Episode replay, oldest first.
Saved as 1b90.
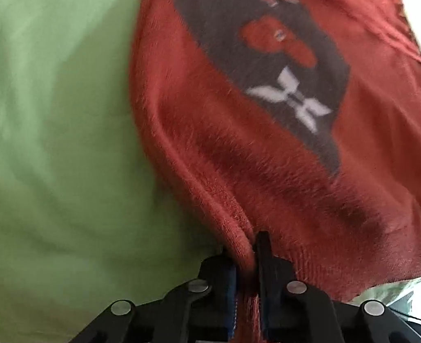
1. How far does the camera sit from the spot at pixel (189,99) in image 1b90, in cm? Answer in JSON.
{"estimate_cm": 12.5}
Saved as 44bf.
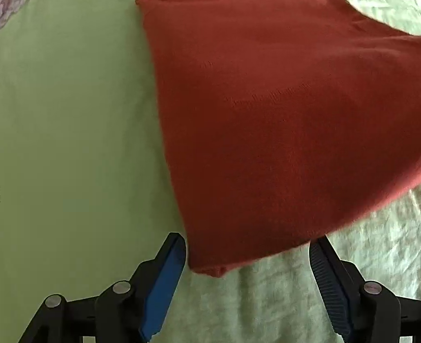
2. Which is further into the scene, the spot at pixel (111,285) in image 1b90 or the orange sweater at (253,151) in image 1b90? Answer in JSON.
{"estimate": "orange sweater at (253,151) in image 1b90"}
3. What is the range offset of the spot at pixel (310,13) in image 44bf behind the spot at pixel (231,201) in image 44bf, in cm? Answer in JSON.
{"estimate_cm": 7.6}
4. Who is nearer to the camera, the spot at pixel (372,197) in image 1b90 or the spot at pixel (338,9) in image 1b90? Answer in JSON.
{"estimate": "spot at pixel (372,197) in image 1b90"}
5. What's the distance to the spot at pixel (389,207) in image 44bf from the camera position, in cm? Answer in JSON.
{"estimate_cm": 15.6}
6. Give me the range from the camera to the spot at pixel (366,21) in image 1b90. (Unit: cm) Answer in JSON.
{"estimate_cm": 25.9}
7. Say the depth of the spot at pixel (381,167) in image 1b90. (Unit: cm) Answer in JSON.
{"estimate_cm": 17.0}
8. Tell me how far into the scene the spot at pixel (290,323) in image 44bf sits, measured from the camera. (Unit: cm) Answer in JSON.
{"estimate_cm": 12.2}
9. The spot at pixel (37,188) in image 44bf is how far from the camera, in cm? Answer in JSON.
{"estimate_cm": 15.6}
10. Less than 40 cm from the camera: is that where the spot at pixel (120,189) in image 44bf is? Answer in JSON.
{"estimate": true}
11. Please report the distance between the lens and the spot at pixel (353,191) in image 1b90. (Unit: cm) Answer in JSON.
{"estimate_cm": 13.4}
